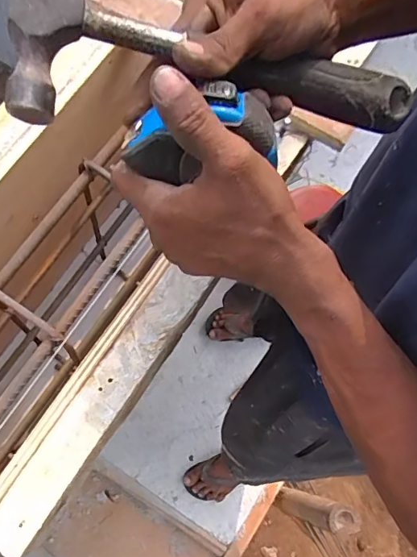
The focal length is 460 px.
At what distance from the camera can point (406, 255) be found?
31.8cm

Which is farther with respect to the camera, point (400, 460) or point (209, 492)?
point (209, 492)

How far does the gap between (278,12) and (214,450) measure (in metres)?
1.109

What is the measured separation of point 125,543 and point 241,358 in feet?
1.952

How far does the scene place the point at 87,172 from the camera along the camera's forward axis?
1.630ft

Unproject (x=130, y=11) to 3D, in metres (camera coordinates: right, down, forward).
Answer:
(-0.084, -0.256, 0.502)

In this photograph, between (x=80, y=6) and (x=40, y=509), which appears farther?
(x=40, y=509)

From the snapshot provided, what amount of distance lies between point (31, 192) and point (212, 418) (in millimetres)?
916

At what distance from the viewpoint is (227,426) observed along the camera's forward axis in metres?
0.788

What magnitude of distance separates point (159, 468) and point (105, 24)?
1097 mm

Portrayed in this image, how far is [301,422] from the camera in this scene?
0.568m

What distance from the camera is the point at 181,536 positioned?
1.144 meters

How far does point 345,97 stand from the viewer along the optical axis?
0.324 m

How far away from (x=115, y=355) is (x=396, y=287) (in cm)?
21.2

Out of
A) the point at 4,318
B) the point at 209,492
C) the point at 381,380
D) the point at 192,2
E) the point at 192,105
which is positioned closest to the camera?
the point at 192,105

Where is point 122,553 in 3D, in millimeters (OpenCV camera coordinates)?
(-230, 737, 1113)

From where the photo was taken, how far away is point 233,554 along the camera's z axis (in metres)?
1.112

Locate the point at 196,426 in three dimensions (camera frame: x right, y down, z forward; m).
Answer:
(-0.038, 0.415, 1.222)

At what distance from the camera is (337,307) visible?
271 mm

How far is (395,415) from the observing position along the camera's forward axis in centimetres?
26.7

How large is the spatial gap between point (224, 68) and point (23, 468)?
30.4 cm

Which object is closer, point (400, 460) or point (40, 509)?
point (400, 460)

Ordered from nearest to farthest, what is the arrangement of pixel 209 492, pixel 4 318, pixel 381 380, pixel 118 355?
pixel 381 380 < pixel 118 355 < pixel 4 318 < pixel 209 492
